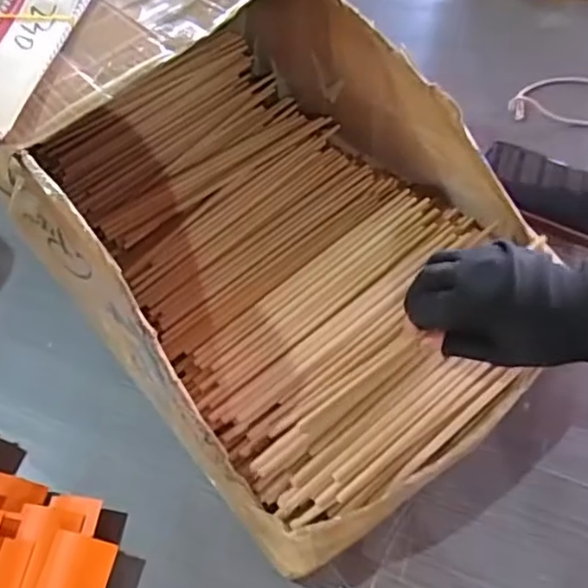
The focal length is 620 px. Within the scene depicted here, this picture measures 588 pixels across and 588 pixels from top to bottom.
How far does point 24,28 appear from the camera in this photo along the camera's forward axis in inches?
17.86

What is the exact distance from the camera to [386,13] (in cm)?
75.5

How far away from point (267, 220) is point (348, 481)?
0.241m

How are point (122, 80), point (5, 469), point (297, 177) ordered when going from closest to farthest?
point (122, 80)
point (5, 469)
point (297, 177)

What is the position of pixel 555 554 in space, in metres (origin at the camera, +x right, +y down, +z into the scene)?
(0.167, 0.165, 0.437)

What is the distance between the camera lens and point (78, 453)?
0.498 metres

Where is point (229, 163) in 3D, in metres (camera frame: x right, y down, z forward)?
(-0.064, -0.129, 0.593)

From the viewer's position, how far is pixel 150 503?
474 millimetres

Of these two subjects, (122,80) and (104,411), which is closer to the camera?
(122,80)

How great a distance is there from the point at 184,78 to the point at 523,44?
385mm

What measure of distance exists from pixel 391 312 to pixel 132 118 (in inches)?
12.69

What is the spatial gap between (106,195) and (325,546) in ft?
1.157

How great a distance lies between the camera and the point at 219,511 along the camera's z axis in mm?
464

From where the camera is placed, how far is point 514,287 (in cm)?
39.9

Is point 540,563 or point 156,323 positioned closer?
point 540,563

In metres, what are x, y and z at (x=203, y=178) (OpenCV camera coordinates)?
(-0.088, -0.112, 0.583)

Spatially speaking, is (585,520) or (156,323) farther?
(156,323)

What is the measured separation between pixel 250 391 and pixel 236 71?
358 mm

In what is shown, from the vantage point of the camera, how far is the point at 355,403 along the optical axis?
0.443m

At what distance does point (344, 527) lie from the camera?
413 millimetres

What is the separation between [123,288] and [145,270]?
0.550 feet

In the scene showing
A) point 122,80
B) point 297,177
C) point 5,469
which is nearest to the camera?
point 122,80

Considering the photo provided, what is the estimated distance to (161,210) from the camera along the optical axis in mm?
563
